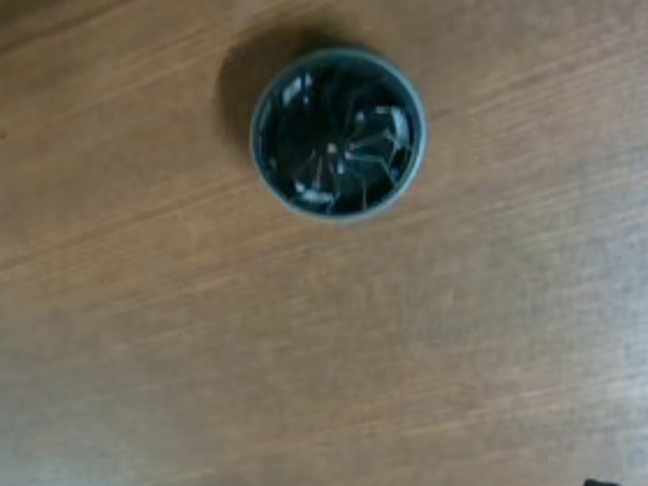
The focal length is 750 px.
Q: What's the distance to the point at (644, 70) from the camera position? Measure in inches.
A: approx. 9.8in
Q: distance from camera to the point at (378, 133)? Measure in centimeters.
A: approx. 23.4cm
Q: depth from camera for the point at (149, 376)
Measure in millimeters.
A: approx. 295mm
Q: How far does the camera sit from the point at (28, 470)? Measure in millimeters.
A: approx. 315mm
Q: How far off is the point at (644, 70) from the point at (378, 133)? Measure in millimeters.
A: approx. 82mm
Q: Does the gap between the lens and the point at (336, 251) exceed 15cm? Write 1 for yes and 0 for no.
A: 1
